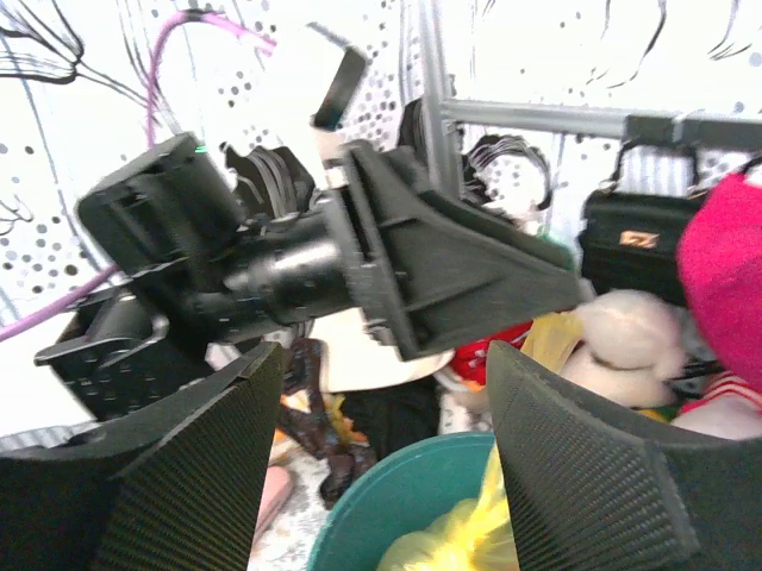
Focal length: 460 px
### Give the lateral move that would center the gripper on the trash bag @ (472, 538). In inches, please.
2.3 to the right

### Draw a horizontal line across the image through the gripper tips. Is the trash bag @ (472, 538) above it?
no

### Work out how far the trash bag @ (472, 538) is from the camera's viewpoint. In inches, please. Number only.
11.6

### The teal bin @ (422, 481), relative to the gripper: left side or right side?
right

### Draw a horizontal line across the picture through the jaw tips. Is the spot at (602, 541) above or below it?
below

